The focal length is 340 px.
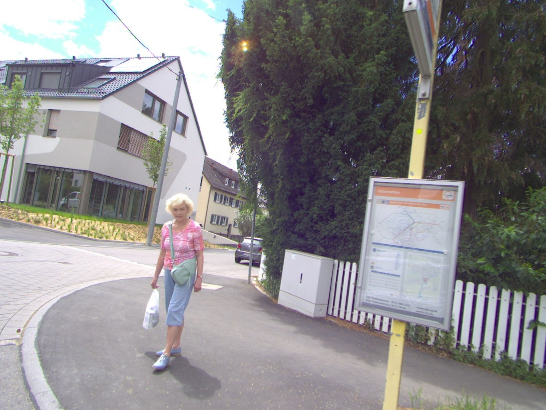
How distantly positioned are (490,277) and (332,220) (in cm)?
287

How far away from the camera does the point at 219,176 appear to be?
50667 millimetres

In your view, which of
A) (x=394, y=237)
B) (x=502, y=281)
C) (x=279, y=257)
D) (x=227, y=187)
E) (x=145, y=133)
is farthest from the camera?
(x=227, y=187)

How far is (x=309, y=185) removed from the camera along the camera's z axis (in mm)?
7320

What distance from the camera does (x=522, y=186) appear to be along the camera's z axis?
7.27 m

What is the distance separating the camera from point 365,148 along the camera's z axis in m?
6.20

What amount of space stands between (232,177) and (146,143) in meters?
31.5

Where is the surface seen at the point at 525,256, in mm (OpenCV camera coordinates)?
(4184, 816, 5661)

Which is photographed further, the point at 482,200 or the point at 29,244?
the point at 29,244

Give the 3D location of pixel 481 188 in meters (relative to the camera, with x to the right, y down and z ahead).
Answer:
(4.05, -0.31, 6.65)

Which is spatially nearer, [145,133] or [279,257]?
[279,257]

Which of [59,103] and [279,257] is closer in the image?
[279,257]

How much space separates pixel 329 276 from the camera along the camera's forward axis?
6.27m

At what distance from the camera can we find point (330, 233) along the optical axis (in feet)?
21.4

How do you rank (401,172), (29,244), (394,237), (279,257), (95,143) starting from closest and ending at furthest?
(394,237) < (401,172) < (279,257) < (29,244) < (95,143)

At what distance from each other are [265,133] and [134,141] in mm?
19023

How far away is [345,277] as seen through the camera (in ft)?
23.1

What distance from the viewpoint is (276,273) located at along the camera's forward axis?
779 centimetres

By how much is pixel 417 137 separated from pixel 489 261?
380 cm

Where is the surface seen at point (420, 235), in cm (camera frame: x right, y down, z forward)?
(96, 19, 221)

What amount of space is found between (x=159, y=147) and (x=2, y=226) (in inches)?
384

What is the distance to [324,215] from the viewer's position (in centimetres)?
675

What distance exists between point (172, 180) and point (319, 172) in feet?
74.5
